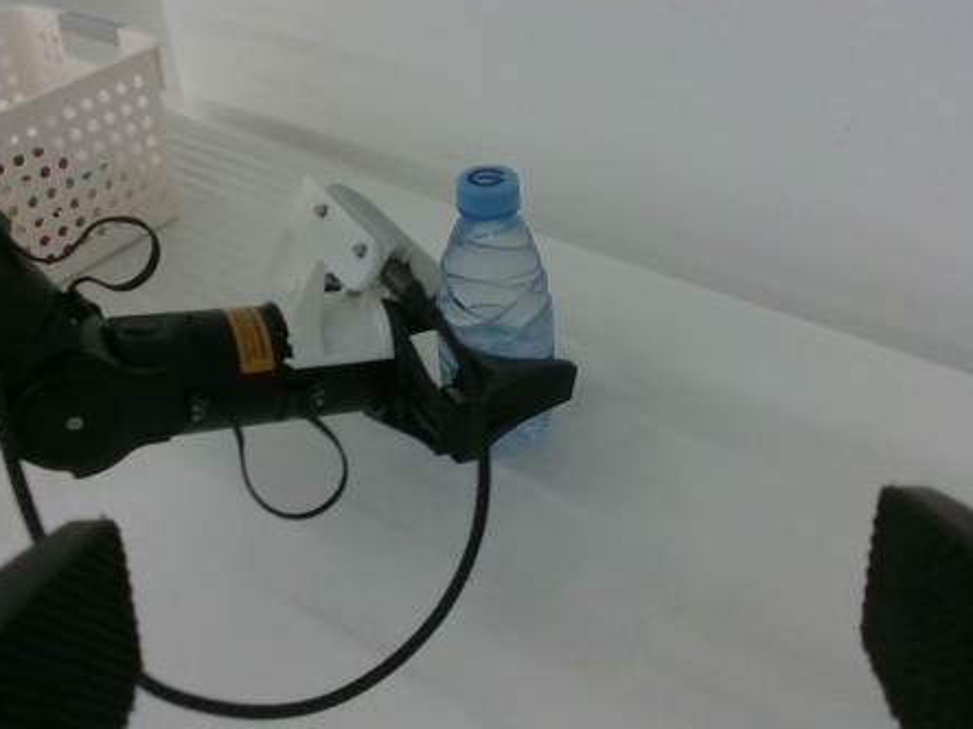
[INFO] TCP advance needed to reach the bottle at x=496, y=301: 0.397 m
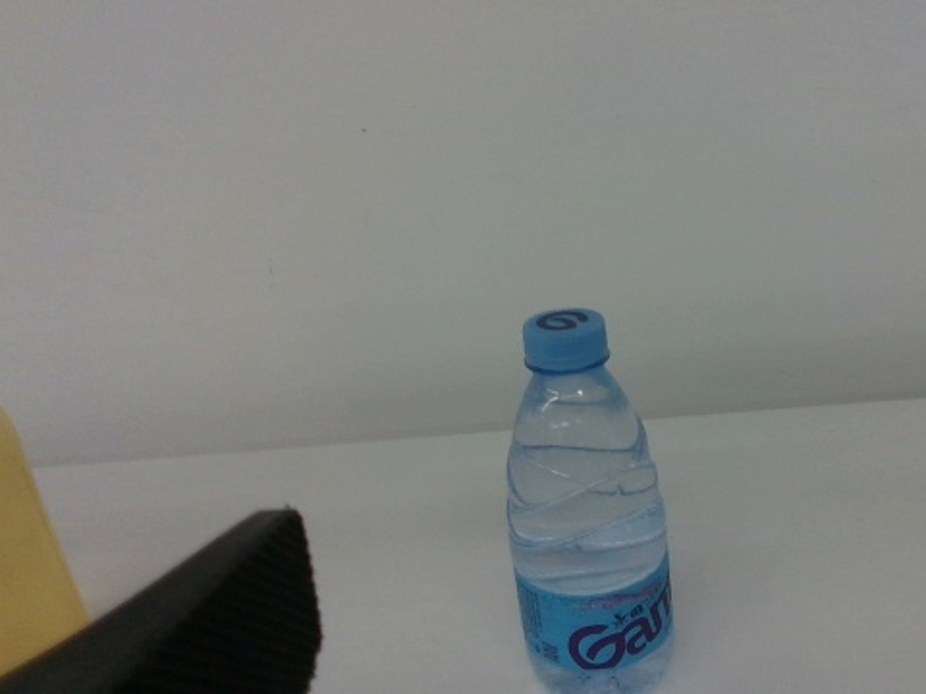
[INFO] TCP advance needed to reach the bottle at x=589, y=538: 0.179 m
